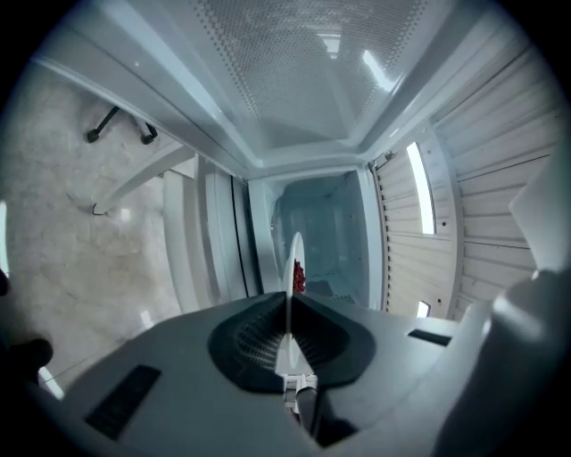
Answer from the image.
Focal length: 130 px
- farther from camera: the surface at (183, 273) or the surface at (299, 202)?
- The surface at (299, 202)
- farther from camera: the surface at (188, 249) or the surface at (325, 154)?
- The surface at (188, 249)
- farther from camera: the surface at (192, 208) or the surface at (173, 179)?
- The surface at (192, 208)
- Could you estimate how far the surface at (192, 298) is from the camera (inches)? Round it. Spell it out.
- Eleven inches
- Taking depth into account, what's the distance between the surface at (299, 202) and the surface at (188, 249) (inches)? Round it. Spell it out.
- Fifteen inches
